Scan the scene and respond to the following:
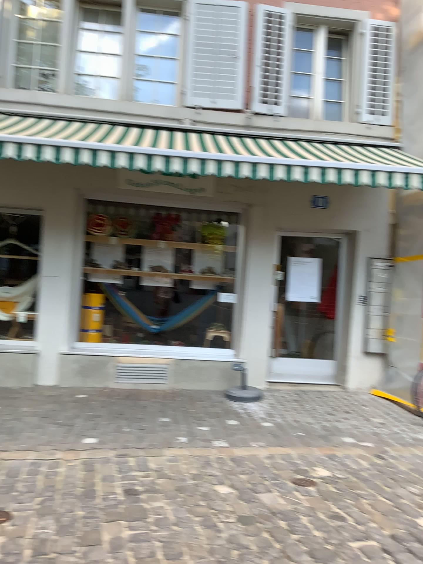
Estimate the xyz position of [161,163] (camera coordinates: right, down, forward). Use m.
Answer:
(-0.48, -1.09, 4.55)

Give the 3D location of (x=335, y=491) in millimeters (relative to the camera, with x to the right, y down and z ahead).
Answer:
(844, 1465, 3197)

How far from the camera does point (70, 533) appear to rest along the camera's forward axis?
256 centimetres

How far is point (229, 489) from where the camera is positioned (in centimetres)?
316

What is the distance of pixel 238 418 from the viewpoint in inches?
189

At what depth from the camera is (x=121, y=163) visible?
4.48 m

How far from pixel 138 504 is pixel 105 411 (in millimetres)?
2019

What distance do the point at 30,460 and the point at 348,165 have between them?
3889 millimetres

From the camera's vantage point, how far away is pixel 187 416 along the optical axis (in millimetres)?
4812

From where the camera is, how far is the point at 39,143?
442cm

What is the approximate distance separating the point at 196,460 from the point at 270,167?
2.76 metres

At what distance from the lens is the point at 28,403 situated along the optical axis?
4953 mm

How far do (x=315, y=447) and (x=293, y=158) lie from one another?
2758mm

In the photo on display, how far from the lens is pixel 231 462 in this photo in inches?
143

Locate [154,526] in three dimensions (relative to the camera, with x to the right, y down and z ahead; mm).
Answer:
(-317, 1409, 2643)

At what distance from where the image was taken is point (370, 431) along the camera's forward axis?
449 cm

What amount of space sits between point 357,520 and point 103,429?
2.36m
